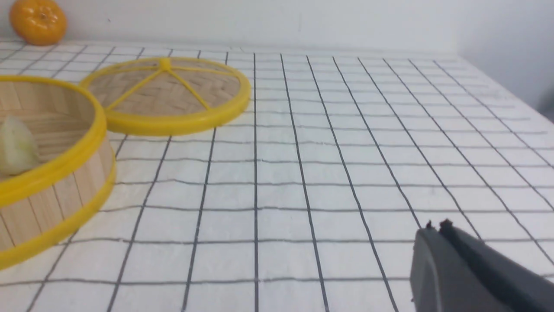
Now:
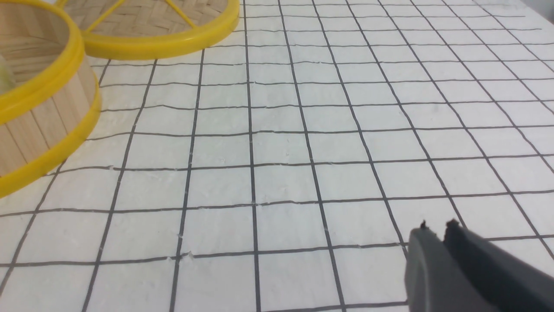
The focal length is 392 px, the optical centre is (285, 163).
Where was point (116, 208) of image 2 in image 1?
[122, 280]
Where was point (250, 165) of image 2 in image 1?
[254, 241]
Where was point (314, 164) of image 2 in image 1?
[316, 242]
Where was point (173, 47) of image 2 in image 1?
[187, 126]
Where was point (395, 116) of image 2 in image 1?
[394, 197]
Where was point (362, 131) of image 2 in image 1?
[363, 211]
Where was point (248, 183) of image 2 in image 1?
[251, 258]
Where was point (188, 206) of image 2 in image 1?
[192, 280]
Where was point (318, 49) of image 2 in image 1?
[322, 131]
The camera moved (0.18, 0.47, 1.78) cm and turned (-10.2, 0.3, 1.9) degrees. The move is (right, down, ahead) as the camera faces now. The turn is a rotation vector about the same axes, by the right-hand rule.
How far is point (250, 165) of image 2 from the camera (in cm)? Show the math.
In image 1: (254, 241)
Lens distortion: small
Corrected for the turn = (254, 241) rotated by (10.2, -0.3, -1.9) degrees = (254, 171)
Parallax in y = 171 - 165 = 6 px, too small to triangulate
Estimated depth ~ 31.0 cm
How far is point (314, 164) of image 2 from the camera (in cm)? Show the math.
In image 1: (316, 242)
Lens distortion: small
Corrected for the turn = (316, 242) rotated by (10.2, -0.3, -1.9) degrees = (315, 170)
Parallax in y = 170 - 164 = 6 px, too small to triangulate
Estimated depth ~ 31.4 cm
